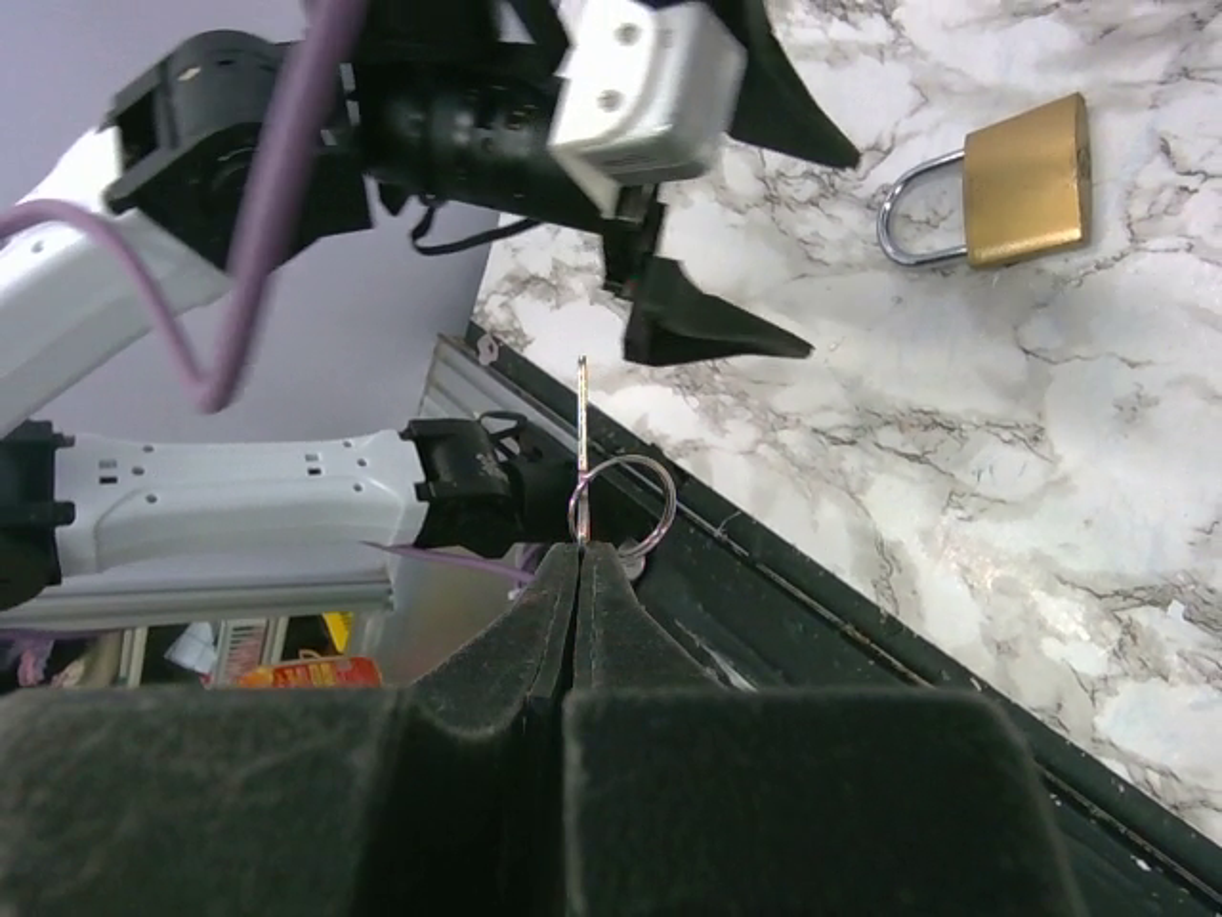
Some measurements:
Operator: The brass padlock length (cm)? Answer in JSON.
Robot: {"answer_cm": 10.4}
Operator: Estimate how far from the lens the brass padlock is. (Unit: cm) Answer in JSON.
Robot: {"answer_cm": 33.6}
